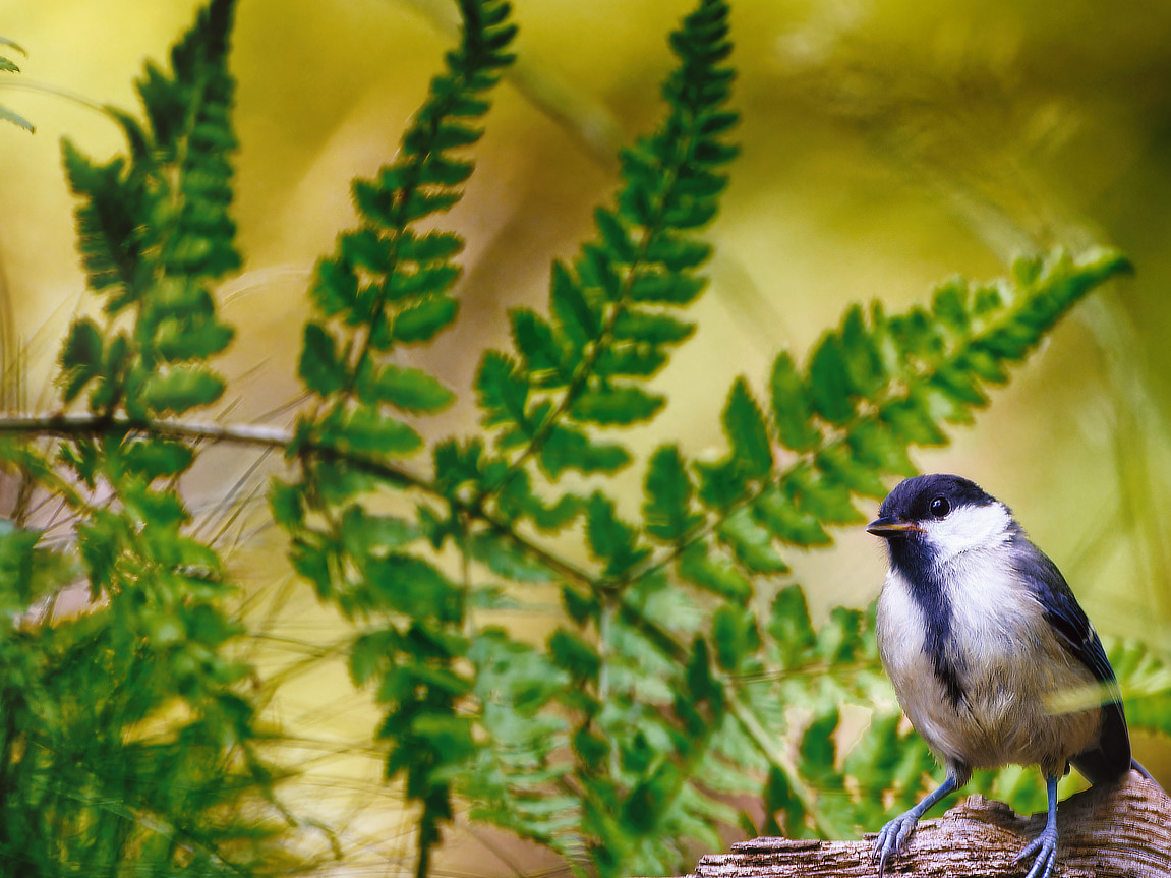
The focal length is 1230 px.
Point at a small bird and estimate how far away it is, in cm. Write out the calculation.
Location: (987, 652)
Edges: (925, 477), (1053, 866)
Apparent size = sqrt((1053 - 925)^2 + (866 - 477)^2) = 410 px
Actual size: about 10.5 cm
Distance from the camera = focal length * actual size / apparent size = 1230 * 10.5 / 410 = 31.5 cm
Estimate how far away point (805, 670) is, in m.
0.395
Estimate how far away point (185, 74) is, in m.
0.352
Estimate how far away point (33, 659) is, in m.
0.347
